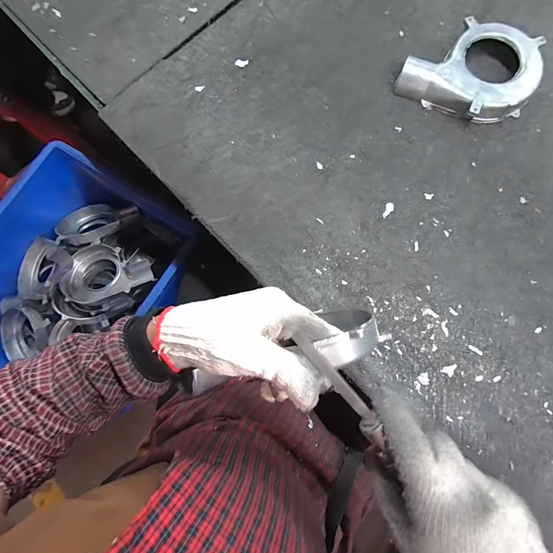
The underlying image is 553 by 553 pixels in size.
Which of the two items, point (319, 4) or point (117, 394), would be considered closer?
point (117, 394)

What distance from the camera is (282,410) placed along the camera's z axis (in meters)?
0.481

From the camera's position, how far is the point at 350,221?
1.380 ft

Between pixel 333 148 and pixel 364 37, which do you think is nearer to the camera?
pixel 333 148

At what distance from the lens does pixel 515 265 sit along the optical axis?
1.329 ft

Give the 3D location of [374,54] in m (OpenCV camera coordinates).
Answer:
(0.157, -0.353, 0.479)

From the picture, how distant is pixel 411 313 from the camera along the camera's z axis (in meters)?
0.393

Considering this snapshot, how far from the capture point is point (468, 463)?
0.754ft

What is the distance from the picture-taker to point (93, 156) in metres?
1.256

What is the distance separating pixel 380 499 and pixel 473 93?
52.1cm

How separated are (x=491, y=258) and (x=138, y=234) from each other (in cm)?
76.3

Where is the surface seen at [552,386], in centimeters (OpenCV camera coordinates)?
(35.6, 14.2, 37.3)

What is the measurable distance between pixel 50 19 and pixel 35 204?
0.359 metres

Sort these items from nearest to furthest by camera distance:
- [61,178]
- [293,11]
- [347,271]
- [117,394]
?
[117,394] → [347,271] → [293,11] → [61,178]

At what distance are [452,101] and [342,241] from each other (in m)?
0.264

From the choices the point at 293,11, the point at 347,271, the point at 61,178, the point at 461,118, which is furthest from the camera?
the point at 61,178

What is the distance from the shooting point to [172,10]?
513 millimetres

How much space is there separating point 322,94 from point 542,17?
1.274 ft

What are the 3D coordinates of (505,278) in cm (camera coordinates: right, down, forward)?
(31.5, 0.3, 40.1)

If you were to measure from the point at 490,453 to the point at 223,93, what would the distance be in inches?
24.61

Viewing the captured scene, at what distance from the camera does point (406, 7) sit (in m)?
0.492

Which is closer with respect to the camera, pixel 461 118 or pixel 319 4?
pixel 461 118

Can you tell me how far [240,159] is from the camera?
0.443m
